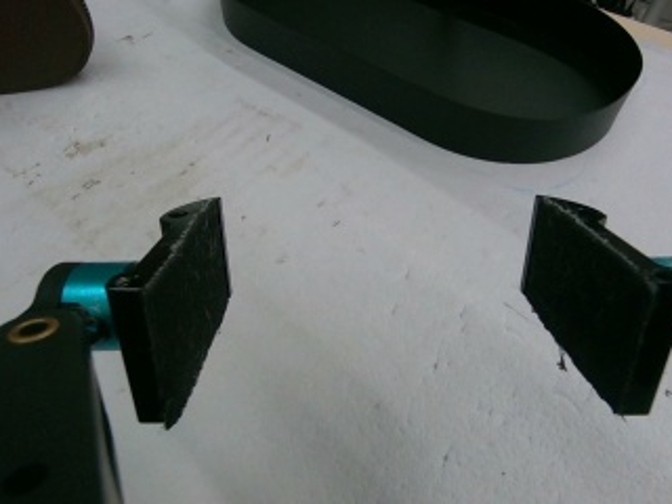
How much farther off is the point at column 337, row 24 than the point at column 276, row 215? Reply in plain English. I'd say 11.3 centimetres.
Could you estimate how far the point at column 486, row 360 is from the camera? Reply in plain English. It's roughly 17.7 centimetres from the lens.
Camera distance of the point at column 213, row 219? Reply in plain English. 10.5 centimetres from the camera.
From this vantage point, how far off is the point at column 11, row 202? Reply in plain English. About 22.1 centimetres.
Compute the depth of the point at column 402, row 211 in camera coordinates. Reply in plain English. I'd estimate 22.3 centimetres.
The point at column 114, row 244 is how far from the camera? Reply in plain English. The depth is 20.7 centimetres.
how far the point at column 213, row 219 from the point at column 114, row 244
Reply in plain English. About 12.5 centimetres, straight-line.
